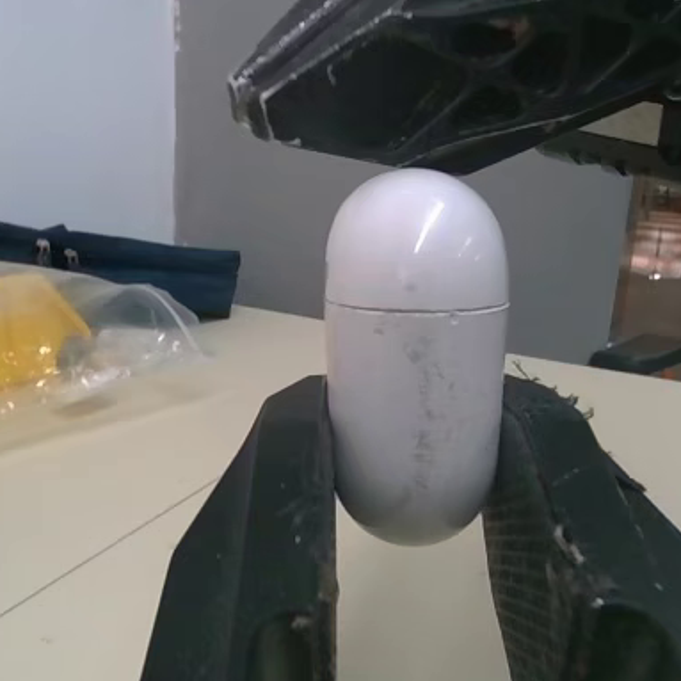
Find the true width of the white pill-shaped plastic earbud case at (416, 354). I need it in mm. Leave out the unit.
20
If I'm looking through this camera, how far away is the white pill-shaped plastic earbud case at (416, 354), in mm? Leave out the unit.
74
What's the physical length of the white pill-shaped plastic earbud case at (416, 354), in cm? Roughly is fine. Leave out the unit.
4
